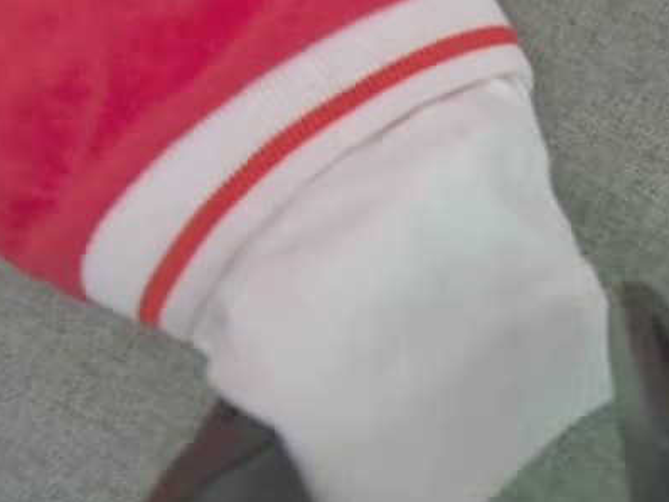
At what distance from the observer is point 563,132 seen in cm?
14.0

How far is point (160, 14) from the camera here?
5.06 inches

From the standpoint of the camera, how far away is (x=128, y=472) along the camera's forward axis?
15.2 cm

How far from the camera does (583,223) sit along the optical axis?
0.14 m

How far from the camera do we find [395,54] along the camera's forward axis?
0.11 metres

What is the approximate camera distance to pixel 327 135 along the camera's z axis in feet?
0.37

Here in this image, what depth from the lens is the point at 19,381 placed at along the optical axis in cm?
15.3
